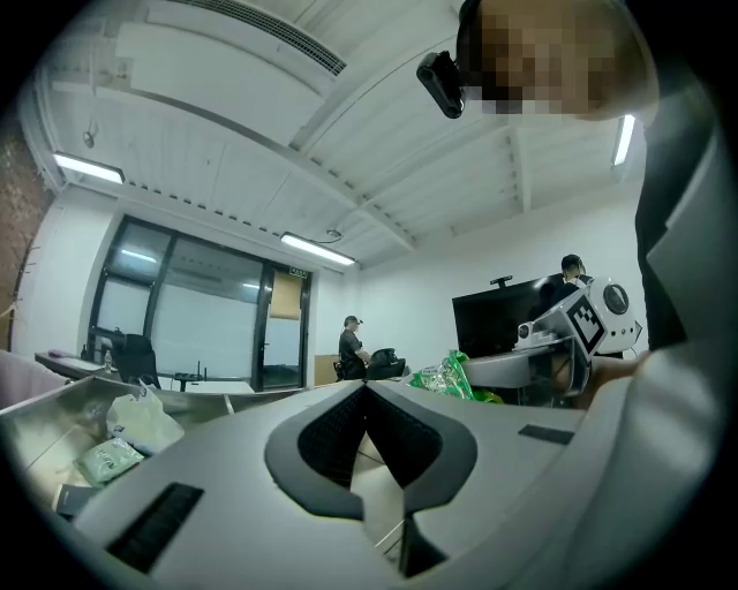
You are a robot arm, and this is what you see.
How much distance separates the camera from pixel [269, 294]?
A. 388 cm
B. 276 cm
B
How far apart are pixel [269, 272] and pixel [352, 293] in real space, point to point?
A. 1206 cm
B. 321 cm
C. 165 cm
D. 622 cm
C
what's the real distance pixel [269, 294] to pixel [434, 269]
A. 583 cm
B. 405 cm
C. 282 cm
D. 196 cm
C
